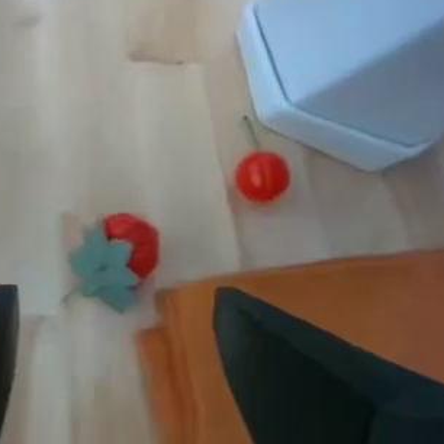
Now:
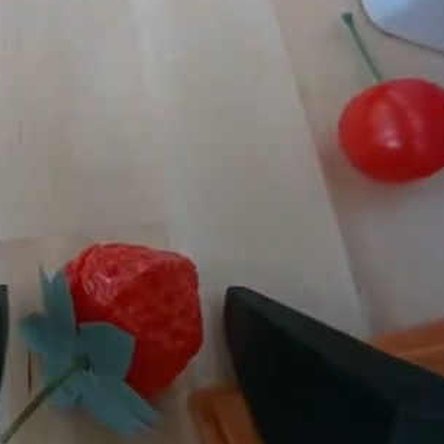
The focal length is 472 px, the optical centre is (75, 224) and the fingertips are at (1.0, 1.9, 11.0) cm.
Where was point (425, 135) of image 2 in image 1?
[270, 180]
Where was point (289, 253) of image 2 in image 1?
[206, 230]
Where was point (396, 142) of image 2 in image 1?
[258, 182]
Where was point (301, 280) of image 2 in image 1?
[210, 242]
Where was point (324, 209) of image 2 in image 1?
[225, 212]
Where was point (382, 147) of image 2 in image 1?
[252, 184]
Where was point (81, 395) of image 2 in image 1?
[99, 287]
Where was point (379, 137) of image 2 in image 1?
[251, 179]
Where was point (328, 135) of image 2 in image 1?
[230, 176]
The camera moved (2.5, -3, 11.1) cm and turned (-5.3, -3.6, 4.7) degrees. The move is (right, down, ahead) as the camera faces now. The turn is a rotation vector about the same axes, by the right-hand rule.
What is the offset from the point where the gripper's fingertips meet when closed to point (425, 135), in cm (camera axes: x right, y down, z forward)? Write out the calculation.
Match in image 1: (270, 180)
Lens distortion: small
Without the rotation = (270, 180) rotated by (5.3, 3.6, -4.7) degrees = (303, 116)
Disparity in x = 303 - 425 = -122 px
Pixels from centre = 303 - 75 = 228 px
Depth = (focal length * move right - pixels from centre * move ahead) / disparity = (472 * 2.5 - 228 * 11.1) / (-122) = (1180 - 2530.8) / (-122) = -1350.8 / (-122) = 11.1 cm
Right of the camera ≈ 8.4 cm
Down from the camera ≈ -2.1 cm
Offset = (right, down, depth) - fingertips = (8.4, -2.1, 11.1) - (1.0, 1.9, 11.0) = (7.4, -4.0, 0.1) cm
Is that point where the fingertips would close? no
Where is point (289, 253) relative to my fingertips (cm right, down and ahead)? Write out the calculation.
Match in image 1: (206, 230)
Lens distortion: small
Without the rotation = (206, 230) rotated by (5.3, 3.6, -4.7) degrees = (237, 174)
Disparity in y = 174 - 253 = -79 px
Pixels from centre = 174 - 224 = -50 px
Depth = (focal length * move down - pixels from centre * move ahead) / disparity = (472 * (-3) - (-50) * 11.1) / (-79) = (-1416 - (-555)) / (-79) = -861 / (-79) = 10.9 cm
Right of the camera = (x - centre x) * depth / focal length = (289 - 75) * 10.9 / 472 = 4.9 cm
Down from the camera = (y - centre y) * depth / focal length = (253 - 224) * 10.9 / 472 = 0.7 cm
Offset = (right, down, depth) - fingertips = (4.9, 0.7, 10.9) - (1.0, 1.9, 11.0) = (3.9, -1.2, -0.1) cm
Is that point where the fingertips would close? maybe
